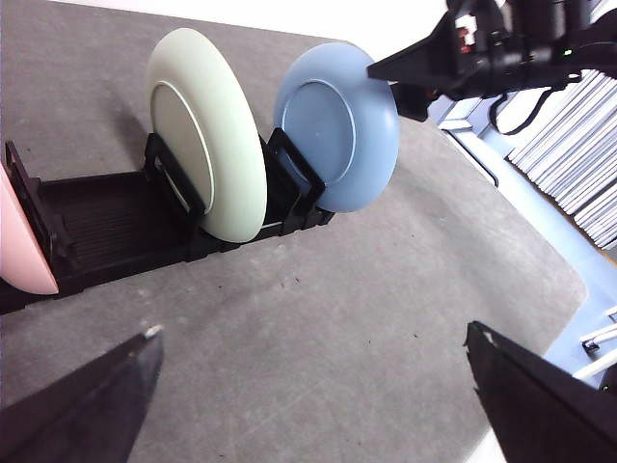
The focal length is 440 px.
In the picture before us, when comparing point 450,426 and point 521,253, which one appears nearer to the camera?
point 450,426

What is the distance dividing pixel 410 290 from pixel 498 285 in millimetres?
205

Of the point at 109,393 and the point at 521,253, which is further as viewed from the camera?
the point at 521,253

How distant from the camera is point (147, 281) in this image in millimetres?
418

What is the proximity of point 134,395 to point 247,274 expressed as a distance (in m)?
0.37

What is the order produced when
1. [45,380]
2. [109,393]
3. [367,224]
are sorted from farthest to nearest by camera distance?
1. [367,224]
2. [45,380]
3. [109,393]

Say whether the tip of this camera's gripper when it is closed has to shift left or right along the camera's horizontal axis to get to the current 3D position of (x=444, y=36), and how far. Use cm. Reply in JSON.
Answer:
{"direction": "right", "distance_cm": 11.0}

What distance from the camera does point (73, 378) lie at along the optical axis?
93mm

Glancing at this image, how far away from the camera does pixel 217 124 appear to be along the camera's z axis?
0.34m

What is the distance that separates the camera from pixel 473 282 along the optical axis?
2.262 ft

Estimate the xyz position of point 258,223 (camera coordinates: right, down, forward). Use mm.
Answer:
(-50, -7, 384)

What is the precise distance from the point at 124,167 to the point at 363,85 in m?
0.28

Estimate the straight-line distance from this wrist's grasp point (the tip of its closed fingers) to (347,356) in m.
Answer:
0.36

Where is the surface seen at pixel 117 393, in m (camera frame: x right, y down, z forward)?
(-0.045, 0.036, 0.099)

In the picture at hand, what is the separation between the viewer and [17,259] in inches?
10.26

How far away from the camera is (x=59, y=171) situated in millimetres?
452

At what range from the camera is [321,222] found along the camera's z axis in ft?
1.94

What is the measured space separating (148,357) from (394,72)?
1.228 feet

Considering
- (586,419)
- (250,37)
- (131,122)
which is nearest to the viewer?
(586,419)

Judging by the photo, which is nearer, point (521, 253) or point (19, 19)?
point (19, 19)

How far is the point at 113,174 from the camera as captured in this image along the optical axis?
46.0cm

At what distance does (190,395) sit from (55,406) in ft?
1.01

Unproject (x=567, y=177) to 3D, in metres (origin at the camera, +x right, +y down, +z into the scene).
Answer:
(1.913, -0.410, 3.352)

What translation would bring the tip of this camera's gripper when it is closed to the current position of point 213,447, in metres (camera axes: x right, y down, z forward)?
(-0.082, 0.141, 0.225)

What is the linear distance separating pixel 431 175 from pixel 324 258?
39.6 centimetres

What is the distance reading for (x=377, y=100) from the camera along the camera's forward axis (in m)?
0.45

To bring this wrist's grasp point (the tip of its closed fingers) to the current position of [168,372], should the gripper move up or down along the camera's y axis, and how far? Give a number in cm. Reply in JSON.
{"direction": "down", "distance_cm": 8.9}
